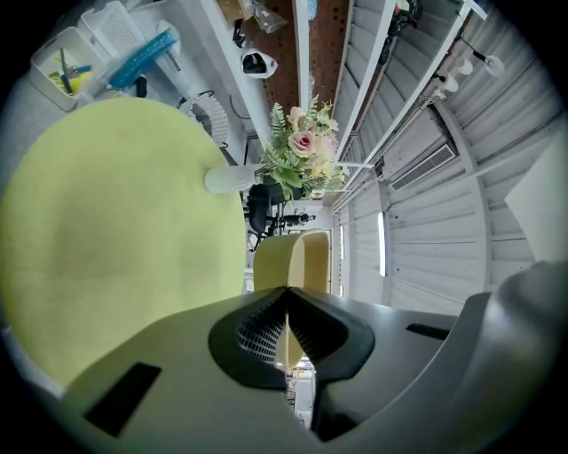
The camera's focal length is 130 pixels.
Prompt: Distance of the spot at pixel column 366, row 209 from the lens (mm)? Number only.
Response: 3717

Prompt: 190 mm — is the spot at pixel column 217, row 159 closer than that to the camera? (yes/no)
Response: no

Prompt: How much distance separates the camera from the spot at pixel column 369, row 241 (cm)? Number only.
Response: 348.0

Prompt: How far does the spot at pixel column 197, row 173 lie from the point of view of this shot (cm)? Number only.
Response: 27.5

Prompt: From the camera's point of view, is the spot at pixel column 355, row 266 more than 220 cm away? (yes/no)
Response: yes

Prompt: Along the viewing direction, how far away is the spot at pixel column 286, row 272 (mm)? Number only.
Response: 113

